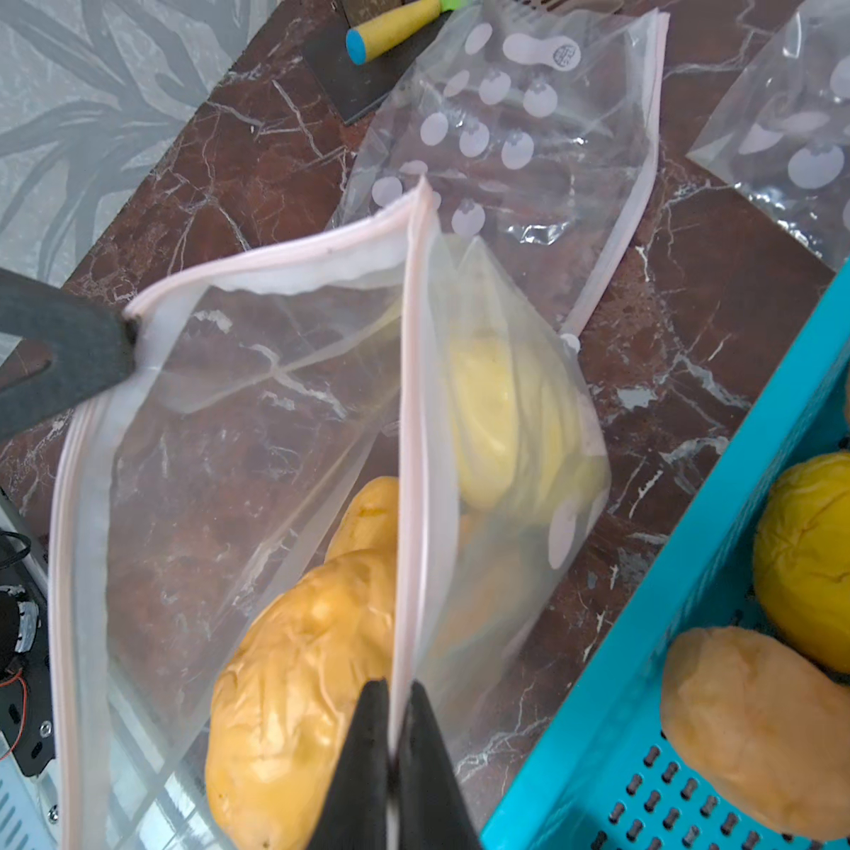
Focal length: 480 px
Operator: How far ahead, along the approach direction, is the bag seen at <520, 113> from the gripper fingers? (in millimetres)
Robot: 372 millimetres
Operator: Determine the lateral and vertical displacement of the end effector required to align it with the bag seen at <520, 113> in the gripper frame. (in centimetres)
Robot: right: 9.9 centimetres, then up: 12.7 centimetres
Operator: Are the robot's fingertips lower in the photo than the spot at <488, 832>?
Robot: no
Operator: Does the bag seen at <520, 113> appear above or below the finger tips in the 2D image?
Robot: above
